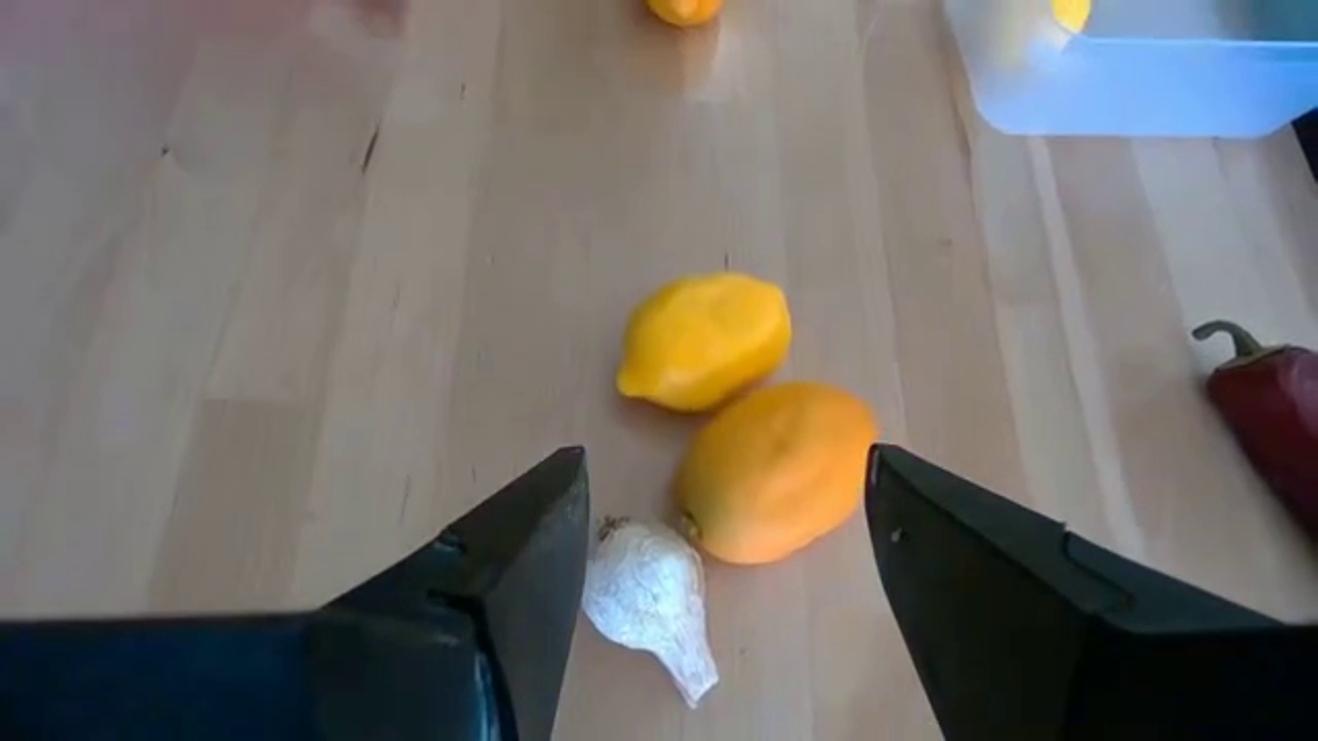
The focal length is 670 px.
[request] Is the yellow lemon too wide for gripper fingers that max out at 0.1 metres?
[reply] no
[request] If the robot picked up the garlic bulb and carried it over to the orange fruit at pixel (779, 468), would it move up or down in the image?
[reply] up
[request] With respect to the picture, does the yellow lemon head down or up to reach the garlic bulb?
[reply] down
